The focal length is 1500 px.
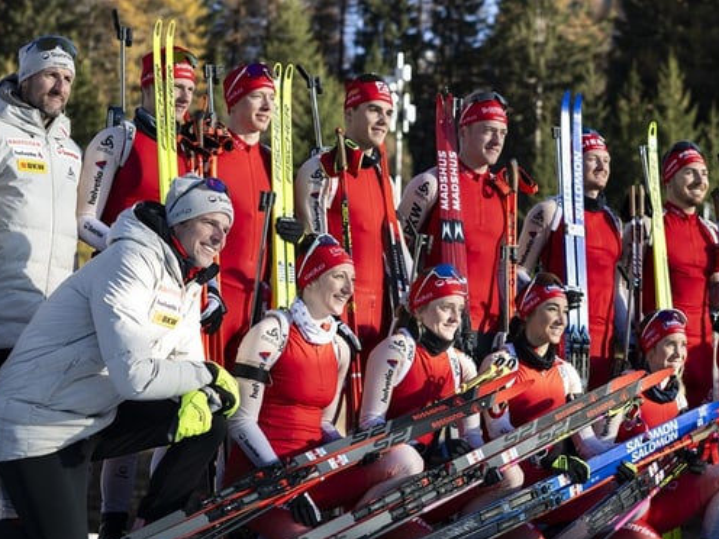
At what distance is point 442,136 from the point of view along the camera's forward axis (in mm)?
7151

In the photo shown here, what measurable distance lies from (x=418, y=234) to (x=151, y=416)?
7.12ft

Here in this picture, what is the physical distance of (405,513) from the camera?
5718 millimetres

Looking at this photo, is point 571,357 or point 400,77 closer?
point 571,357

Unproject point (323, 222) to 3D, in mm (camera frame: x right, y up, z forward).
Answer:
(-152, 204, 6551)

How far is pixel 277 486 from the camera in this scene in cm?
552

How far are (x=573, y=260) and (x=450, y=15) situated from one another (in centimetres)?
5230

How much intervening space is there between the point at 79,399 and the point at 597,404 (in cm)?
221

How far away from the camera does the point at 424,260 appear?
6872 mm

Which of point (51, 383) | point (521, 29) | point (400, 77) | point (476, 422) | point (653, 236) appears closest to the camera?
point (51, 383)

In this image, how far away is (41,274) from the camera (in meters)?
5.49

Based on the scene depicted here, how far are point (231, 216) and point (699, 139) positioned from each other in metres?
39.1

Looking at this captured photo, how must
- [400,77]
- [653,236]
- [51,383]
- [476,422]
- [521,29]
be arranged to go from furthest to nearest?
[521,29] → [400,77] → [653,236] → [476,422] → [51,383]

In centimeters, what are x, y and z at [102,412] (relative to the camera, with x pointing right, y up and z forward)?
(-84, -47, 503)

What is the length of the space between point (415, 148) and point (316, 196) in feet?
140

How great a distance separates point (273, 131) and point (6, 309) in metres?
1.83

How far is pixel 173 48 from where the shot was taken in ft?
21.8

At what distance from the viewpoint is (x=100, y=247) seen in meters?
5.99

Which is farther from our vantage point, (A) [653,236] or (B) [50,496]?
(A) [653,236]

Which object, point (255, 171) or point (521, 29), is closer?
point (255, 171)

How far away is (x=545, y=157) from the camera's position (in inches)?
1524

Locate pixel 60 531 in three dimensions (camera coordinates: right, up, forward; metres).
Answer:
(-0.97, -0.85, 4.99)

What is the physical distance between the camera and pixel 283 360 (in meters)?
5.88
